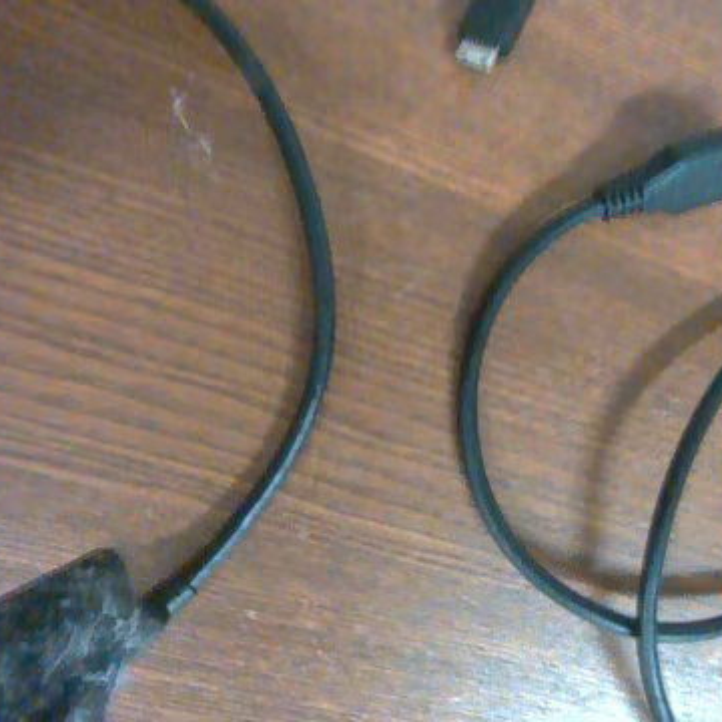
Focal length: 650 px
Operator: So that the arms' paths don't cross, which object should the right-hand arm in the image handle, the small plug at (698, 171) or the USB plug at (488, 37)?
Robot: the small plug
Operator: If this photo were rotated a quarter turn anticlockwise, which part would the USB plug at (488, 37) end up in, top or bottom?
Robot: top
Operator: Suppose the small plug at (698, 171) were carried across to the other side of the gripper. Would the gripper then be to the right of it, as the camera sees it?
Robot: yes
